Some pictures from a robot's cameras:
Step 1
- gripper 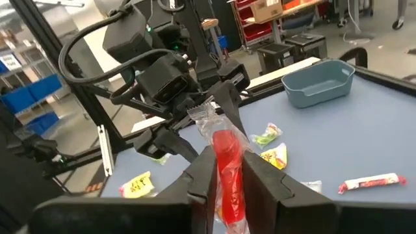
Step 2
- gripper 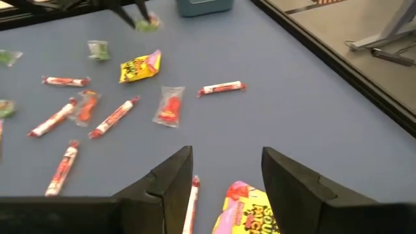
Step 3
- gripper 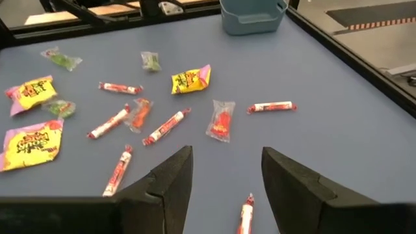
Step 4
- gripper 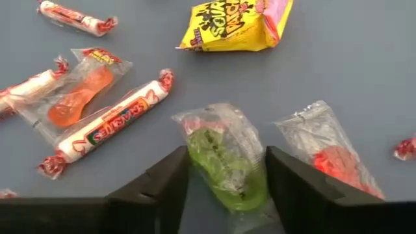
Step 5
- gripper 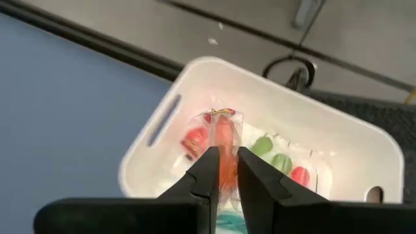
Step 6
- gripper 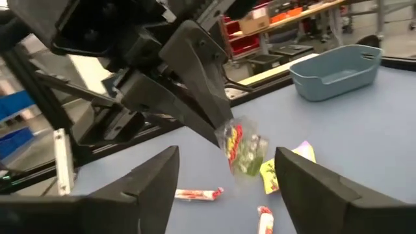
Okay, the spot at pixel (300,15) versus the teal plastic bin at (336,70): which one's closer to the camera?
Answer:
the teal plastic bin at (336,70)
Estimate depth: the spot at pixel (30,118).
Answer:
approx. 3870 mm
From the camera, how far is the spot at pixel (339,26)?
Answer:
approx. 3185 mm
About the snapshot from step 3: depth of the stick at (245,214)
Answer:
approx. 238 mm
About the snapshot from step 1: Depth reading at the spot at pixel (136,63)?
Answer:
approx. 258 mm
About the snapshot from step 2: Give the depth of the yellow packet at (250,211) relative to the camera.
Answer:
approx. 234 mm
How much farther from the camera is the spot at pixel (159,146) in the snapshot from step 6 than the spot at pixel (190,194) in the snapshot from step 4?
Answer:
370 mm
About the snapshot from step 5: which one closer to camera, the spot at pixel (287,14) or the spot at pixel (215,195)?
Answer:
the spot at pixel (215,195)
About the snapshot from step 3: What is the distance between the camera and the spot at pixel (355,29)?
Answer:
approx. 2263 mm
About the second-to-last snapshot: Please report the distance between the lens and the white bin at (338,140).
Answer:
approx. 202 mm
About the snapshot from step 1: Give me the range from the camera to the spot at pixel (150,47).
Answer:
approx. 265 mm
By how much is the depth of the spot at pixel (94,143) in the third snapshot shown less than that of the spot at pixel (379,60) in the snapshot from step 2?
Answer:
1400 mm
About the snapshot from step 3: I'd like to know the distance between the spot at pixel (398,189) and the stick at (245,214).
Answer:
approx. 198 mm
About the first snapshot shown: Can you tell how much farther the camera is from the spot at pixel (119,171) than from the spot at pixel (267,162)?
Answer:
approx. 478 mm
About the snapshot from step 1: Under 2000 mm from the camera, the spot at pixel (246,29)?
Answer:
no
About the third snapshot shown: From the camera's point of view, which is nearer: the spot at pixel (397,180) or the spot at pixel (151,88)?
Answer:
the spot at pixel (397,180)
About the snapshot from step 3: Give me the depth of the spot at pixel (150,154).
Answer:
approx. 302 mm
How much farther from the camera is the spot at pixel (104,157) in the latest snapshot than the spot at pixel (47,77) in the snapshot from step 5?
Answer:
243 mm
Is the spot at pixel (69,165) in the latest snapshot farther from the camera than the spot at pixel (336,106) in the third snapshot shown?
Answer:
yes
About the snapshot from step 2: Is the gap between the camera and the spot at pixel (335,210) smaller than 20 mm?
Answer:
no
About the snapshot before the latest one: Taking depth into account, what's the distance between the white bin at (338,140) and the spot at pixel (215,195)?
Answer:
approx. 178 mm
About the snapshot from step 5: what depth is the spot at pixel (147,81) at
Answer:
approx. 279 mm
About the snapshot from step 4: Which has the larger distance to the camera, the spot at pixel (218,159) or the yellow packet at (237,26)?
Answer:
the yellow packet at (237,26)
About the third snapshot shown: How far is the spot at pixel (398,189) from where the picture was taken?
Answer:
approx. 262 mm
